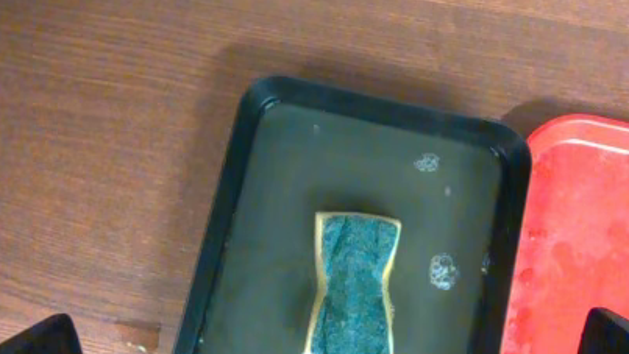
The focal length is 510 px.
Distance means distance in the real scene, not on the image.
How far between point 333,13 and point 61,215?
0.802 feet

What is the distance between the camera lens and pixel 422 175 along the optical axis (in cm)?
34.9

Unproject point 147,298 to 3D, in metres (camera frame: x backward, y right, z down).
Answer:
(-0.350, -0.113, 0.082)

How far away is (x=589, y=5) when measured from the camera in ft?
1.212

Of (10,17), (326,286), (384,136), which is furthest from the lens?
(10,17)

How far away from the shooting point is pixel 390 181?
0.349 meters

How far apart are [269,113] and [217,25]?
83 mm

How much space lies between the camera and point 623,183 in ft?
1.129

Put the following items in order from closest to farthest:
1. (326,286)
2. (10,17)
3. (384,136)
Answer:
1. (326,286)
2. (384,136)
3. (10,17)

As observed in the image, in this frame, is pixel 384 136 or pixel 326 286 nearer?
pixel 326 286

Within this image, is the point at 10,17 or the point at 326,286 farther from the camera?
the point at 10,17

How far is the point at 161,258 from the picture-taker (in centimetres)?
35.4

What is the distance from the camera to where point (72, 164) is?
0.368 m

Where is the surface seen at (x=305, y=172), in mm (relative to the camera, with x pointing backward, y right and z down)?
(-353, -6, -4)

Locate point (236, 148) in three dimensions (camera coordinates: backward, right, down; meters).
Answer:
(-0.338, -0.051, -0.019)

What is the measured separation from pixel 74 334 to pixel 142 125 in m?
0.292

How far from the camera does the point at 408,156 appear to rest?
13.82 inches

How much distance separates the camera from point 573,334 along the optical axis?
33.1cm

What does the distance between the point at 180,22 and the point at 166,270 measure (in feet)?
0.601

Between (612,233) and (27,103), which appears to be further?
(27,103)

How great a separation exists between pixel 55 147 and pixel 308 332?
0.736ft

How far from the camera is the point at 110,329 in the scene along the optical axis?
1.142 feet

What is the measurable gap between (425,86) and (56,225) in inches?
11.00
